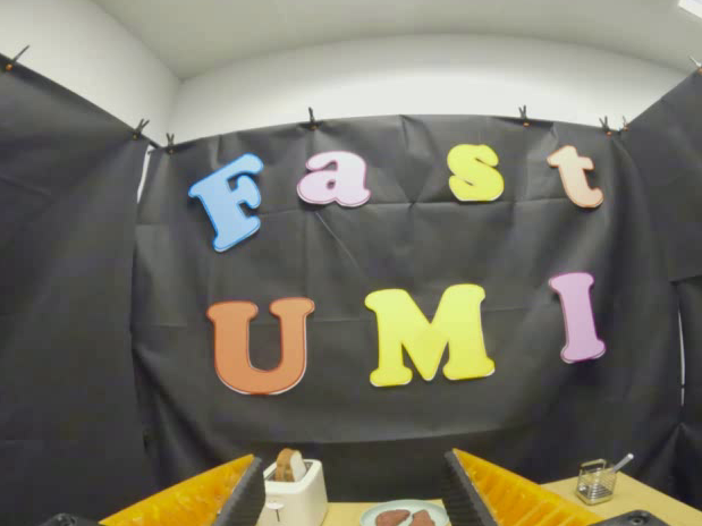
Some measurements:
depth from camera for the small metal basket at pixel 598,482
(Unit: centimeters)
About 54.2 centimeters
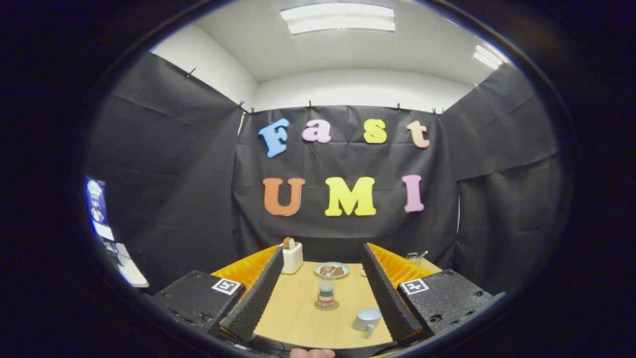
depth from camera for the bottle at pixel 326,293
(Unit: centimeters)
About 44.3 centimeters
